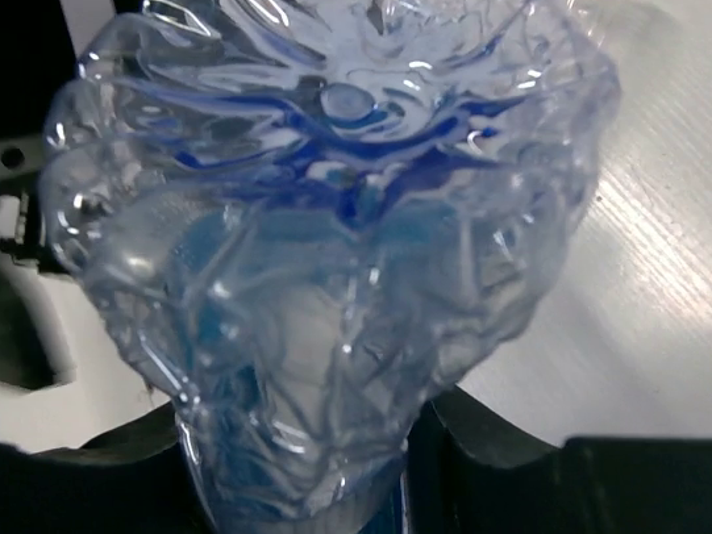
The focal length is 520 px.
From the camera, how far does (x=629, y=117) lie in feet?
0.960

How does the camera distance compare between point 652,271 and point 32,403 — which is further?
point 32,403

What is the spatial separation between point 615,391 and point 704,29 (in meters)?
0.200

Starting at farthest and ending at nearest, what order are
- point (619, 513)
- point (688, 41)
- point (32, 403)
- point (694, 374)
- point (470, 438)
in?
point (32, 403)
point (688, 41)
point (694, 374)
point (470, 438)
point (619, 513)

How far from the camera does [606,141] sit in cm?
29.8

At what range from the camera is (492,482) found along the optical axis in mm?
44

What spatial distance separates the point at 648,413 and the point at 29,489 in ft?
0.951

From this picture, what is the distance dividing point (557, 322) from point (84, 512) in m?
0.288

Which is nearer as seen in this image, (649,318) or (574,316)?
(649,318)

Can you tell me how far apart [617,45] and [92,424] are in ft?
2.049

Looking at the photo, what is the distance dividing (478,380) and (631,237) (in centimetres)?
12.1

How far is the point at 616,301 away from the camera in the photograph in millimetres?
280

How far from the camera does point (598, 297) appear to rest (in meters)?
0.287

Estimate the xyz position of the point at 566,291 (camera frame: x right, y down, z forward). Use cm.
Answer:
(12.2, 1.4, 29.8)

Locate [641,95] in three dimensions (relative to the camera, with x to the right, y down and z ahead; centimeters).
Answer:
(16.1, -9.7, 29.1)

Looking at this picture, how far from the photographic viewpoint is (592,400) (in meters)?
0.279

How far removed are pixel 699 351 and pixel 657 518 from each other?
10.72 inches

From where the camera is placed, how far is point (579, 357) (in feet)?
0.942

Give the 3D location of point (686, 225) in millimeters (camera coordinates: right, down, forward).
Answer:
(172, -22, 266)

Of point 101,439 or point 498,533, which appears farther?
point 101,439

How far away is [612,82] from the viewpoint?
301 mm

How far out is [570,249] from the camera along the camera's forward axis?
0.300 m

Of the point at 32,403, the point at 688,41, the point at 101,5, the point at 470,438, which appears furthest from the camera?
the point at 32,403
